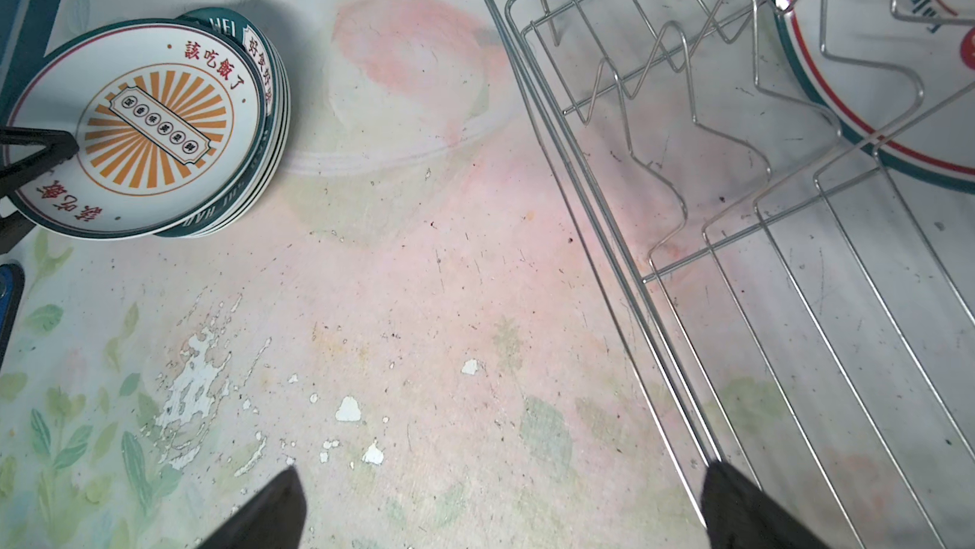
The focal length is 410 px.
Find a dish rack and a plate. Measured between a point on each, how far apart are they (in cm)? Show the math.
Dish rack: pixel (835, 304), depth ≈ 23.0 cm
Plate: pixel (154, 91), depth ≈ 34.4 cm
Offset across the image ≈ 50.7 cm
Depth offset = 34.4 - 23.0 = 11.4 cm
Distance = √(offset across the image² + depth offset²) = √(50.7² + 11.4²) = 52.0 cm
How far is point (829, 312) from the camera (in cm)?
23.0
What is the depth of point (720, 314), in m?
0.24
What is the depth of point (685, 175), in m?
0.26
